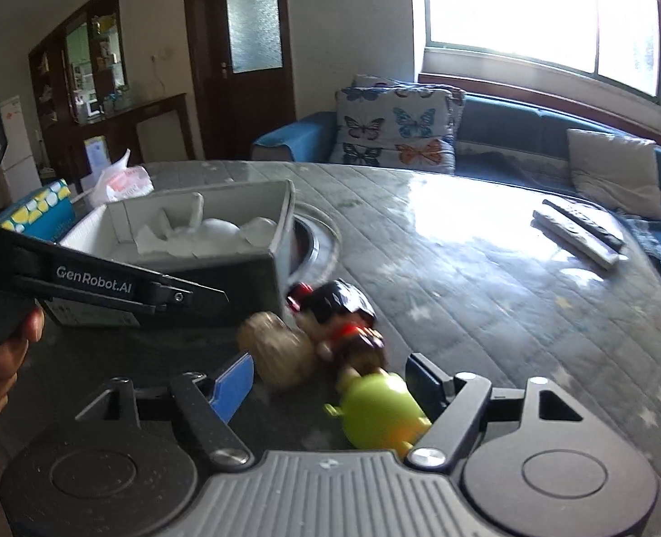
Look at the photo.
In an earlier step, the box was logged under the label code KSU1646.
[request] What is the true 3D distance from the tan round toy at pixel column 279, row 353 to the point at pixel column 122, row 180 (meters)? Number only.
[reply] 0.535
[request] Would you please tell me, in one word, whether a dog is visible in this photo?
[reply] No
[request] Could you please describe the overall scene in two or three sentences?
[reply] A gripper reaches over a table with a grey quilted-pattern cover, where a few small toy-like objects sit near an open box. A second gripper arm and part of a hand come in from the left. Behind the table are a blue sofa with cushions, a bright window and a dark wooden door.
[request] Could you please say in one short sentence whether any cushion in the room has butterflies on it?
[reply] Yes, a cushion on the sofa has a butterfly pattern.
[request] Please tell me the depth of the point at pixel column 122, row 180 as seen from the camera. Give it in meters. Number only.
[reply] 0.542
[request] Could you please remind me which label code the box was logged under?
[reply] KSU1646
